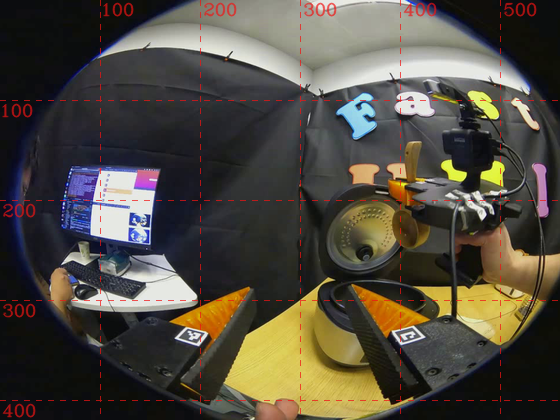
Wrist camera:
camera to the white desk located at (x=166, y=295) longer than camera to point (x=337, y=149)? No.
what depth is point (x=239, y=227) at ~862 millimetres.
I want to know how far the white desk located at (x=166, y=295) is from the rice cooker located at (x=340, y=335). ~413 millimetres.
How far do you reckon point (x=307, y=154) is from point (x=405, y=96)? ~722 millimetres.
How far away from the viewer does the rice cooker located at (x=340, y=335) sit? ~201 millimetres.
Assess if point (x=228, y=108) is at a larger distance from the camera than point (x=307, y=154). No.
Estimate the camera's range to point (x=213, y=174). ~785 millimetres.
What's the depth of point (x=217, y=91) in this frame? ~685 millimetres.
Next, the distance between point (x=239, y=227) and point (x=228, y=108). ~658 millimetres.
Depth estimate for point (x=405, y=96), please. ~651 millimetres.
